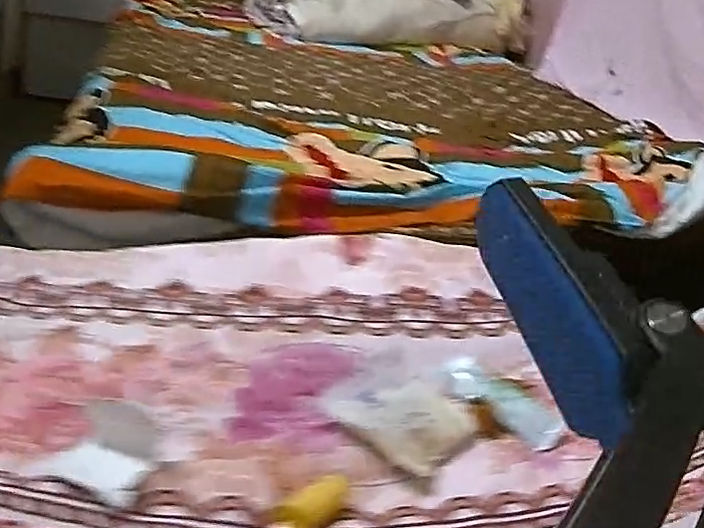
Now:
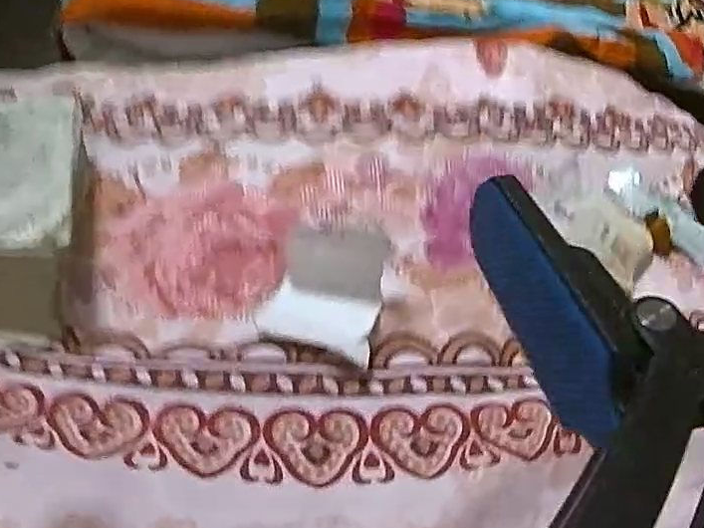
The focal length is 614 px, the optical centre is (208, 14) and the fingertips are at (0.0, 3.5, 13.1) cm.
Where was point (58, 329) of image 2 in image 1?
out of view
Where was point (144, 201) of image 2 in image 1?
[5, 364]
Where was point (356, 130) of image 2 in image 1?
[201, 315]
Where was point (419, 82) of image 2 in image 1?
[273, 274]
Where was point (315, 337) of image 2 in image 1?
[89, 482]
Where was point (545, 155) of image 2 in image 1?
[375, 344]
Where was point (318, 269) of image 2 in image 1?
[106, 432]
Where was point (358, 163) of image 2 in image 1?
[187, 347]
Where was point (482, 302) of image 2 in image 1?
[253, 474]
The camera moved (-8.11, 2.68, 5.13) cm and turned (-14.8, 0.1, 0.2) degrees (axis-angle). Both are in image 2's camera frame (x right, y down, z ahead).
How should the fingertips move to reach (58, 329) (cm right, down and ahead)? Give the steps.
Same point in image 1: out of view, so can't triangulate
Depth by eye ≈ 17.9 cm
Right of the camera ≈ -5.0 cm
Down from the camera ≈ 10.4 cm
Offset = (right, down, depth) − fingertips = (-5.0, 10.4, 17.9) − (0.0, 3.5, 13.1) = (-5.0, 6.9, 4.8) cm
Would the fingertips close on that exact spot? no
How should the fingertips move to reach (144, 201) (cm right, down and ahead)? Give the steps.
Same point in image 1: (5, 364)
Lens distortion: too large to triangulate
Depth by eye ≈ 26.1 cm
Right of the camera ≈ -2.8 cm
Down from the camera ≈ 8.3 cm
Offset = (right, down, depth) − fingertips = (-2.8, 8.3, 26.1) − (0.0, 3.5, 13.1) = (-2.8, 4.8, 13.0) cm
Would the fingertips close on that exact spot? no
